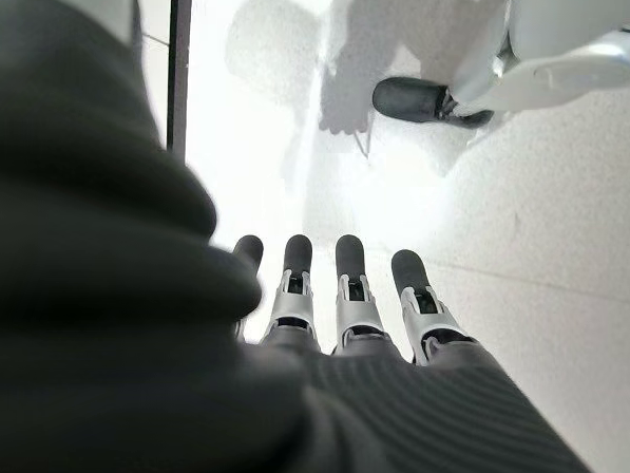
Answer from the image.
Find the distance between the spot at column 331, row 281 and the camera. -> Approximately 644mm.
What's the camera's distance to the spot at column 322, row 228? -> Approximately 616mm.
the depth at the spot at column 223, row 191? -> Approximately 616mm.
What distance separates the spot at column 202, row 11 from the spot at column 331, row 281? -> Approximately 548mm.
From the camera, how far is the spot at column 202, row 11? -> Approximately 539mm.
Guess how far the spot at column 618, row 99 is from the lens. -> Approximately 469mm.
